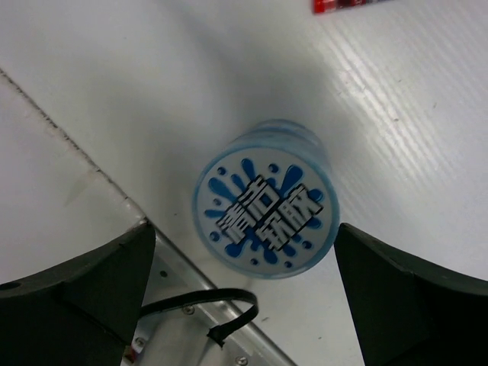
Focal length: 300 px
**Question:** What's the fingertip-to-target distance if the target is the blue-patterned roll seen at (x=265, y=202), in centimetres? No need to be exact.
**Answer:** ~3 centimetres

